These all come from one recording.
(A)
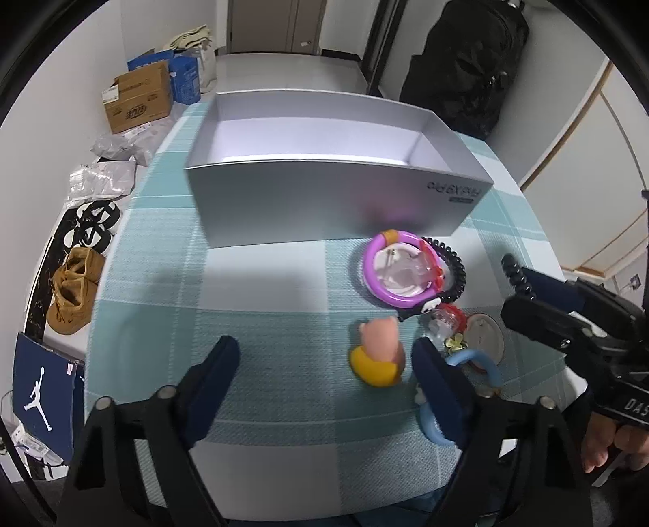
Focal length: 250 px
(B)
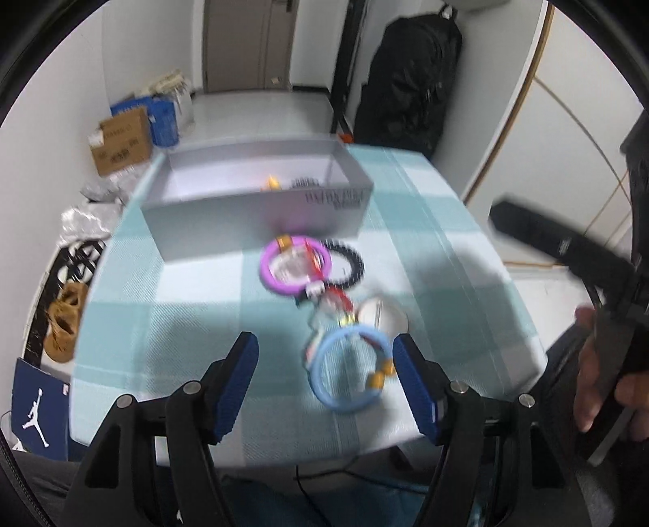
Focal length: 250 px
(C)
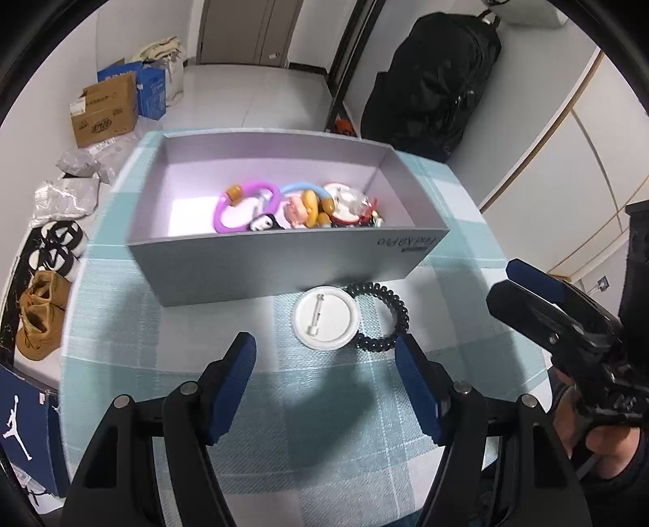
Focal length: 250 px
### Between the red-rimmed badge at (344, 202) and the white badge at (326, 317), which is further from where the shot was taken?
red-rimmed badge

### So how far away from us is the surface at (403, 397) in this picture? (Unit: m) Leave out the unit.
0.143

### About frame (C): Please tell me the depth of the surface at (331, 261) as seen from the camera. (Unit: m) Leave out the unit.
0.138

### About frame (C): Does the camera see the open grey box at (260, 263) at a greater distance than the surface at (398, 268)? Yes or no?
no

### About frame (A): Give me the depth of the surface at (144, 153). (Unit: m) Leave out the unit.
0.627

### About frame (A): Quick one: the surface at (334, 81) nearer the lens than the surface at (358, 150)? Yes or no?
no

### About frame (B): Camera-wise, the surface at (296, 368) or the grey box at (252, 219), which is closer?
surface at (296, 368)

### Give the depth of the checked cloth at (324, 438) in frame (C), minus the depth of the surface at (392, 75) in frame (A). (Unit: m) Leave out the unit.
-0.826

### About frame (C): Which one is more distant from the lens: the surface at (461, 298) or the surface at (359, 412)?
surface at (461, 298)

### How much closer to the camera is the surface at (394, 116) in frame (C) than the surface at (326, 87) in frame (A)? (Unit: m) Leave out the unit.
0.761

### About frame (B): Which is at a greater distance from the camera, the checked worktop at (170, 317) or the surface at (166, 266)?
surface at (166, 266)

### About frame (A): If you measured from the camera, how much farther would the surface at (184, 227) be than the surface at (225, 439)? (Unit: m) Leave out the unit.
0.050

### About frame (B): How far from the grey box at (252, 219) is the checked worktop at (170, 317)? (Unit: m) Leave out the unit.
0.096

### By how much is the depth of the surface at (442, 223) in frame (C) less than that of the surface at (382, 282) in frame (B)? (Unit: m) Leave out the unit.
0.057

